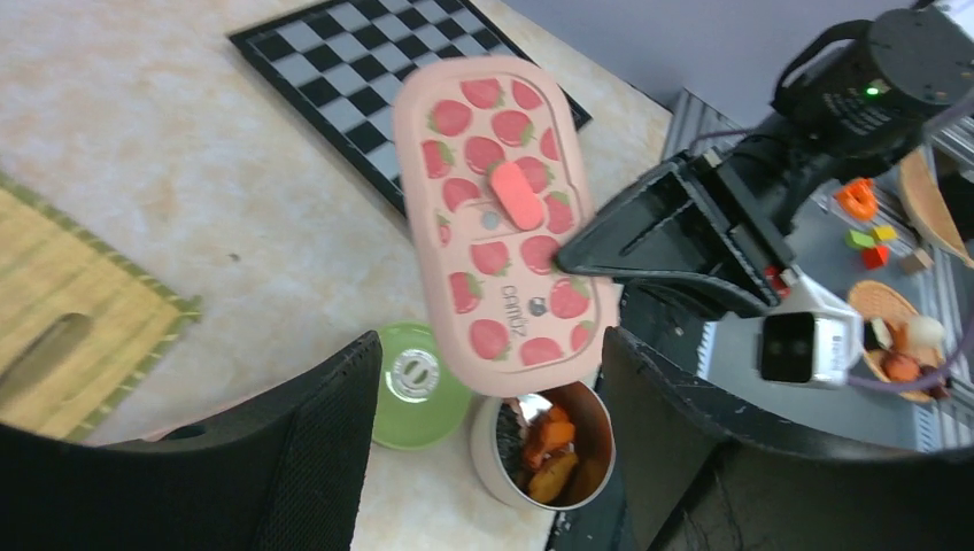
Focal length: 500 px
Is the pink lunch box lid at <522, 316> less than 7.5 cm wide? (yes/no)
No.
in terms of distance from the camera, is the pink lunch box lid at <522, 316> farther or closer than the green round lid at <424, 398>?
closer
